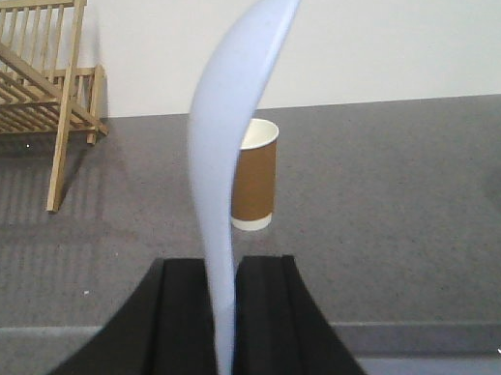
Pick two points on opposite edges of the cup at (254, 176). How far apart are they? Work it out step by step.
True size ≈ 14.9 cm
Edges: (250, 230), (260, 119)
Size in the image = √((260 − 250)² + (230 − 119)²) = 111 px
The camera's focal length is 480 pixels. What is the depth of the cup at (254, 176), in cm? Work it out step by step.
Depth = focal length × true size ÷ size in the image = 480 × 14.9 ÷ 111 = 64.4 cm
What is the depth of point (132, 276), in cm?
58.4
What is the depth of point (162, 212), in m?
0.703
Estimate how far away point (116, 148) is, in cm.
91.0
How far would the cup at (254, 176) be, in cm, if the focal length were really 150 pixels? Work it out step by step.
Depth = focal length × true size ÷ size in the image = 150 × 14.9 ÷ 111 = 20.1 cm
